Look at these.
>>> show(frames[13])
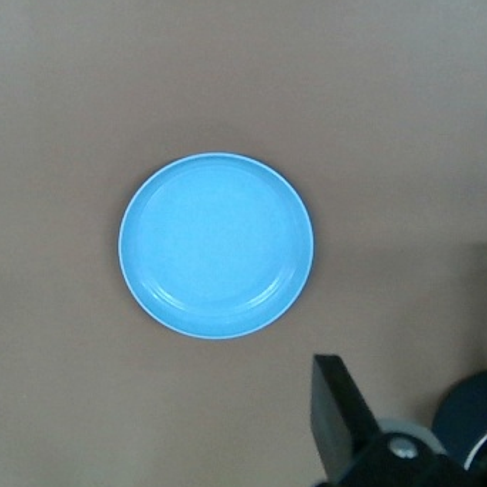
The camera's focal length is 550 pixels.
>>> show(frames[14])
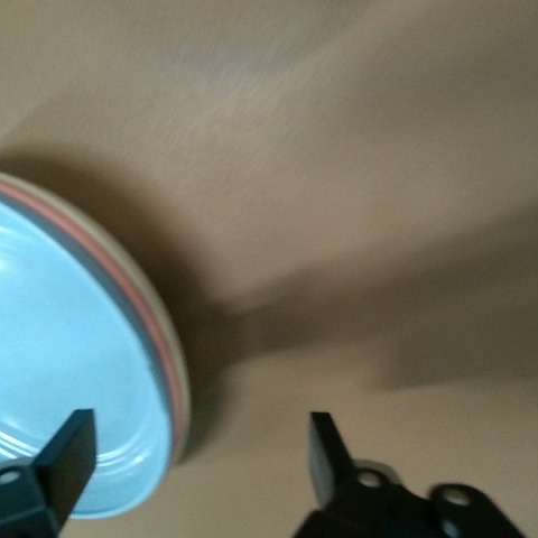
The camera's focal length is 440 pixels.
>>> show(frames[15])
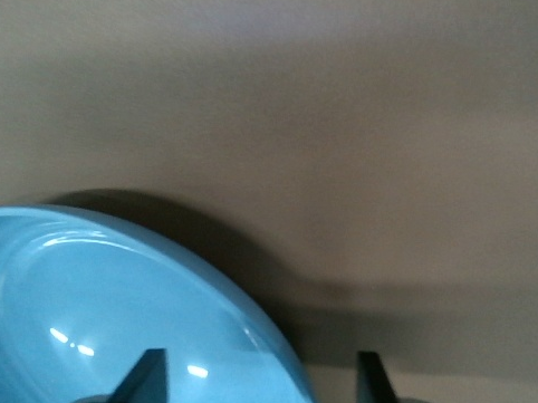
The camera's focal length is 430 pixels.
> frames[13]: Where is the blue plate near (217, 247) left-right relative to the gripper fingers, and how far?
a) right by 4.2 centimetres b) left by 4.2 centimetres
a)
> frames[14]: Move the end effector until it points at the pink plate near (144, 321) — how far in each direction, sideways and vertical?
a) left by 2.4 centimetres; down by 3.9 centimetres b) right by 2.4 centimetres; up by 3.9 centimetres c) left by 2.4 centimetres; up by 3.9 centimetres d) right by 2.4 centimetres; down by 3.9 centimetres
c)
